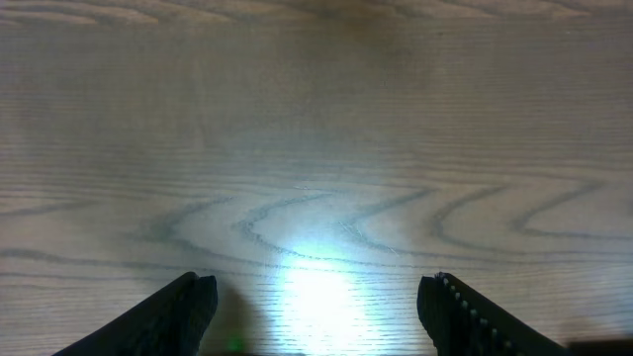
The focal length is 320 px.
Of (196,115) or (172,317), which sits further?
(196,115)

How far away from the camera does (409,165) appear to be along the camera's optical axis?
34.8cm

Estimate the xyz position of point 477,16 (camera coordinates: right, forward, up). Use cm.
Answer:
(16.5, 33.3, 17.0)

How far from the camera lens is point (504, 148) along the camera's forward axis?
350 mm

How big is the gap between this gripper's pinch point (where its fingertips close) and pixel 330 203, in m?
0.25

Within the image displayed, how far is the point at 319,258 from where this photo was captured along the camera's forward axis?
14.00 inches

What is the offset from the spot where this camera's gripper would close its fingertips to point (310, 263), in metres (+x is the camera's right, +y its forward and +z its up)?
(-0.009, 0.261, -0.060)

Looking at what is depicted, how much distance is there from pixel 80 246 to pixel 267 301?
210 mm

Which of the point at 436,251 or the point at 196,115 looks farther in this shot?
the point at 436,251

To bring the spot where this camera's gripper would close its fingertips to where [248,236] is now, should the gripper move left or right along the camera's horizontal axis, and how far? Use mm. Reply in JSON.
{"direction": "left", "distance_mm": 75}

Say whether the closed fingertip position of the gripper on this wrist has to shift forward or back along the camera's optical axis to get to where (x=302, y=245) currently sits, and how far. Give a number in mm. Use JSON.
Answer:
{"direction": "forward", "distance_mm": 258}

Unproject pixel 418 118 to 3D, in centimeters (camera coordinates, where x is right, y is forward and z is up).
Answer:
(10.6, 34.3, 6.4)

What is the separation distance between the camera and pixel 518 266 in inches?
14.41

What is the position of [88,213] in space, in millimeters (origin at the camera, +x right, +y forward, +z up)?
(-246, 340, -37)

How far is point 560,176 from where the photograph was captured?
356 mm

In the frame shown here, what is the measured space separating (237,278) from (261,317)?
53 mm

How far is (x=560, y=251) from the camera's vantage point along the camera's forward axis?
366mm

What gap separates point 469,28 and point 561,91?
12.4 cm

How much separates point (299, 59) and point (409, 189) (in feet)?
0.59

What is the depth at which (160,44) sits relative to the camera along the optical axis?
323 millimetres

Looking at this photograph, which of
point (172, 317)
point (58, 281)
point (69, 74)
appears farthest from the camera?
point (58, 281)

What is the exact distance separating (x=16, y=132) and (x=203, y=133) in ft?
0.62

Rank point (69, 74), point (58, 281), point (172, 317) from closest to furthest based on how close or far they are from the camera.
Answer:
1. point (172, 317)
2. point (69, 74)
3. point (58, 281)

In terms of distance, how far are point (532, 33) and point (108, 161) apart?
18.42 inches

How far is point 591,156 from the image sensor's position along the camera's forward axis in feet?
1.16

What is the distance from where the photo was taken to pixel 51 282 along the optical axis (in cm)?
34.7

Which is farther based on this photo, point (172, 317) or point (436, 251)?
point (436, 251)
